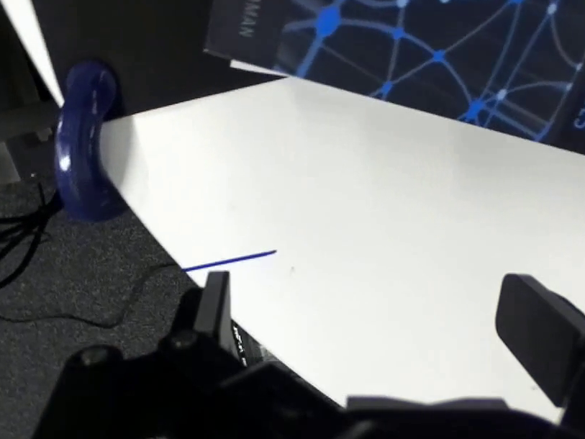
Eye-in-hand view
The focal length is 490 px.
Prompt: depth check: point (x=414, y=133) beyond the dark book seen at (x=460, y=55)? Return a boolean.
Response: True

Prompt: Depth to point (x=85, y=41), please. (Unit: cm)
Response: 27.8cm.

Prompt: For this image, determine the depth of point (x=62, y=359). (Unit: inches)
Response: 50.8in.

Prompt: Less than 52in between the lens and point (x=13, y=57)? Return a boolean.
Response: True

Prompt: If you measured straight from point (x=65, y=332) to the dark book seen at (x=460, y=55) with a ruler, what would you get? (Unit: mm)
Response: 1306mm.

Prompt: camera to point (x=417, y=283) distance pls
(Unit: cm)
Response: 31.4cm.

